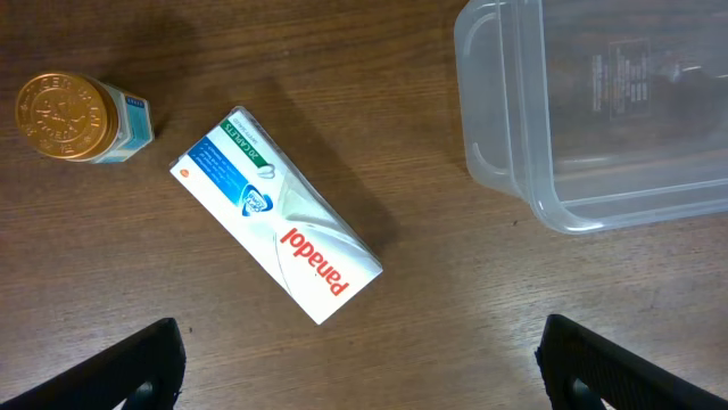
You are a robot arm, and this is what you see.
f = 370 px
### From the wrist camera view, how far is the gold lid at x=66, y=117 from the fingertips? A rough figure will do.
Around 17 centimeters, I'd say.

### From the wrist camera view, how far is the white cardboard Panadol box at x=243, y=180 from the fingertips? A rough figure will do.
Around 13 centimeters, I'd say.

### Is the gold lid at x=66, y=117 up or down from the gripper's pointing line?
Move up.

